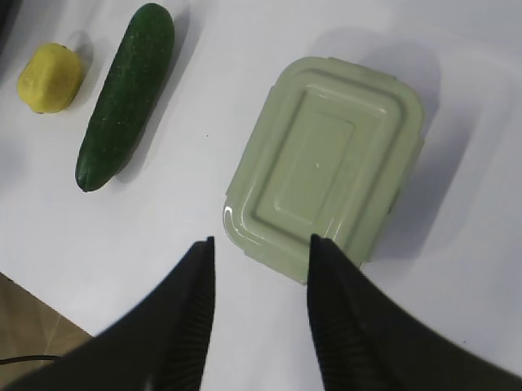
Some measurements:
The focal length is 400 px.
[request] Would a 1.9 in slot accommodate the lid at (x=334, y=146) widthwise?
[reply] no
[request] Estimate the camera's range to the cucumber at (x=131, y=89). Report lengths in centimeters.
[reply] The depth is 34.2 cm.
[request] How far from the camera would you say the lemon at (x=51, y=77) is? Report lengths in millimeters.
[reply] Around 367 mm.
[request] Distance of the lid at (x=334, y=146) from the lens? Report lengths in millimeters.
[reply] 252 mm or so.
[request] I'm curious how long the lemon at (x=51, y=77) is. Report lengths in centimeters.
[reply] About 6.5 cm.
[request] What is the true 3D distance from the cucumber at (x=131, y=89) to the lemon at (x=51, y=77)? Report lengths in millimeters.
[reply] 86 mm
